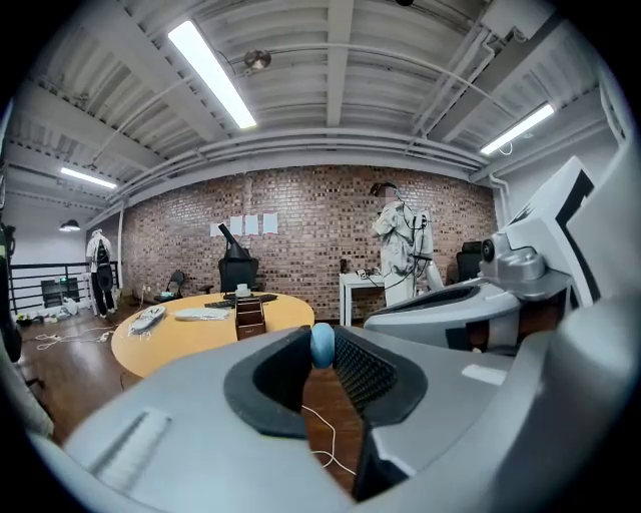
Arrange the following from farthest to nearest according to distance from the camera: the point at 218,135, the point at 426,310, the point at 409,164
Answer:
1. the point at 409,164
2. the point at 218,135
3. the point at 426,310

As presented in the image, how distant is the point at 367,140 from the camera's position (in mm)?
1744

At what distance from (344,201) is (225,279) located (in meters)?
1.938

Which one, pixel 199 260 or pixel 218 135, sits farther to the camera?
pixel 199 260

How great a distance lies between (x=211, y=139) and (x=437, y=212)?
12.182 feet

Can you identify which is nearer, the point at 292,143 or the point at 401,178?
the point at 292,143

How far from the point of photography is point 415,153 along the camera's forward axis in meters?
1.881

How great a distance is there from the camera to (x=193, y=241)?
2178mm

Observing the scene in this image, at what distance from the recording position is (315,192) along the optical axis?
2.145 meters

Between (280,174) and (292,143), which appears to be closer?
(292,143)

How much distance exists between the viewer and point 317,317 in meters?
2.136

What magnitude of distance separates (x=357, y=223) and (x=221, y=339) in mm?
2043

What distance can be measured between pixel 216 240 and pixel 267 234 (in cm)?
90.7

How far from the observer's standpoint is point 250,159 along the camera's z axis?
84.99 inches

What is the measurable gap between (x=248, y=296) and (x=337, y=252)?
4.557ft

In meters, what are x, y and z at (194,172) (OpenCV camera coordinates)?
(-2.344, -1.520, 2.155)

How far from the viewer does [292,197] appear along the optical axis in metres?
2.151

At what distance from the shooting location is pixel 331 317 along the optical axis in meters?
2.132

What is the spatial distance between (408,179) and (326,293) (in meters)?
2.241

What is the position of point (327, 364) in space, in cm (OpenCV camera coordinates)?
(0.5, 8.1, 9.7)

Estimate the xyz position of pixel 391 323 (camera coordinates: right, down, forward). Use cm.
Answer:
(4.4, 4.3, 8.3)

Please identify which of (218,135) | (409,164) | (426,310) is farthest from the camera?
(409,164)

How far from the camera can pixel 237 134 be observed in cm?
191.3
